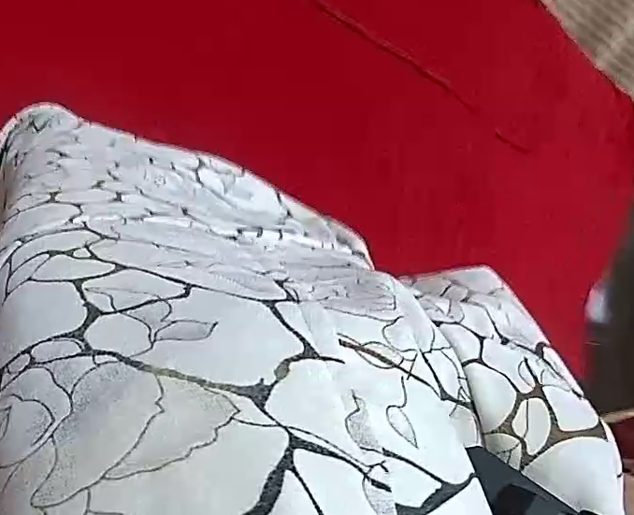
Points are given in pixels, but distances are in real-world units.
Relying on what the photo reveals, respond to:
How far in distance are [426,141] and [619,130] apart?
0.438m

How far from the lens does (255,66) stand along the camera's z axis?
2.002 feet

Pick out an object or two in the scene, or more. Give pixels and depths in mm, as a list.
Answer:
- red cloth (290, 50): 629 mm

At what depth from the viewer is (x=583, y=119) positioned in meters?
0.861

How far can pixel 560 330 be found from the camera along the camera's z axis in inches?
33.08

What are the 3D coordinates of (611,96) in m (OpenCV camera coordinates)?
(0.499, -0.306, 0.891)

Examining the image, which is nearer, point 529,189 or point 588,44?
point 529,189

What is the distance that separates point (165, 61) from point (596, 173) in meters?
0.685

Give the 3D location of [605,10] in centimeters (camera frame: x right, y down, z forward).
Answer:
(56.1, -52.3, 97.9)

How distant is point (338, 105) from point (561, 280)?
17.43 inches

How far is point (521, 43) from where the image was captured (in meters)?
0.789

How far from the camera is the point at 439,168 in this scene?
728mm

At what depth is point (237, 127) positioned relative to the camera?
59.9 cm

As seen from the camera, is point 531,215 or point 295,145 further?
point 531,215

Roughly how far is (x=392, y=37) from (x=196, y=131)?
28.2 centimetres

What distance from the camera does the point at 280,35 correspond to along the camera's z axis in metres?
0.625

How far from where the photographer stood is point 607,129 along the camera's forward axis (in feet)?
2.921

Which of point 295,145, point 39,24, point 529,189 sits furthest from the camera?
point 529,189
